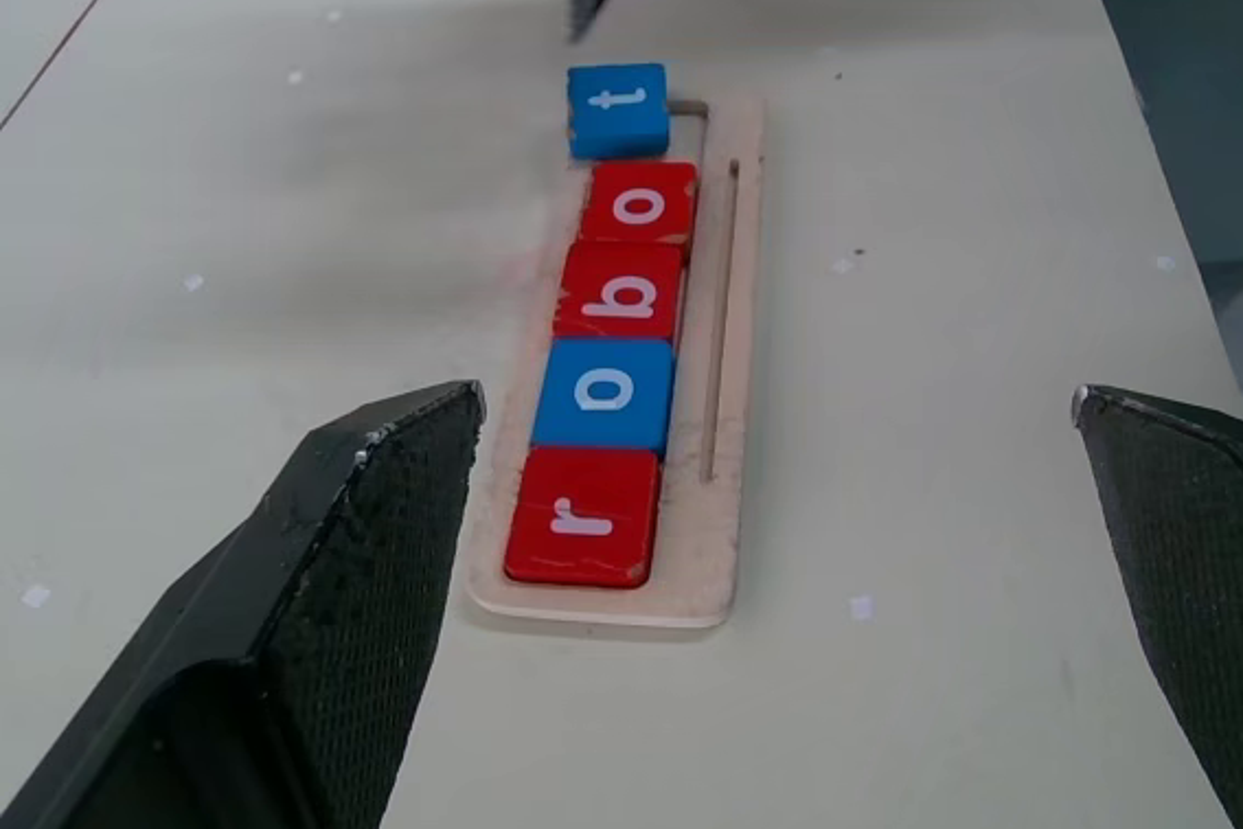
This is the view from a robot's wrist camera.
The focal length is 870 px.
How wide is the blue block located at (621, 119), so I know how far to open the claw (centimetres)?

2.8

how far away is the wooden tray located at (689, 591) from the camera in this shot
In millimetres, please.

184

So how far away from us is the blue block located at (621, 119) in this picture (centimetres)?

25.1

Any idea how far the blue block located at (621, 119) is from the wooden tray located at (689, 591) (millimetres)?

137

